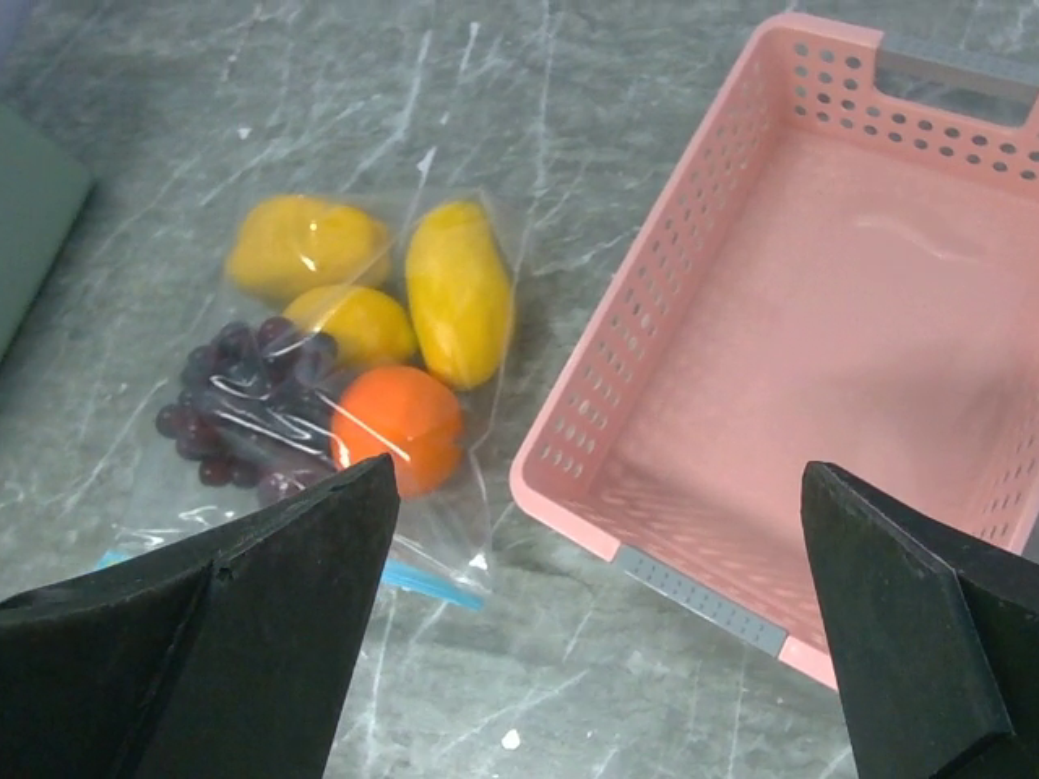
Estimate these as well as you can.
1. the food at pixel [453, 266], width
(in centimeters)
6.2 centimeters
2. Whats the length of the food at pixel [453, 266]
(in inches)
4.5 inches
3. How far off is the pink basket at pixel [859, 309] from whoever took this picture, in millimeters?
400 millimeters
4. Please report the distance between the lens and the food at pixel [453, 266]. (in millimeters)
417 millimeters
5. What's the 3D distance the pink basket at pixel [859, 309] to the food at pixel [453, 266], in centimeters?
23.7 centimeters
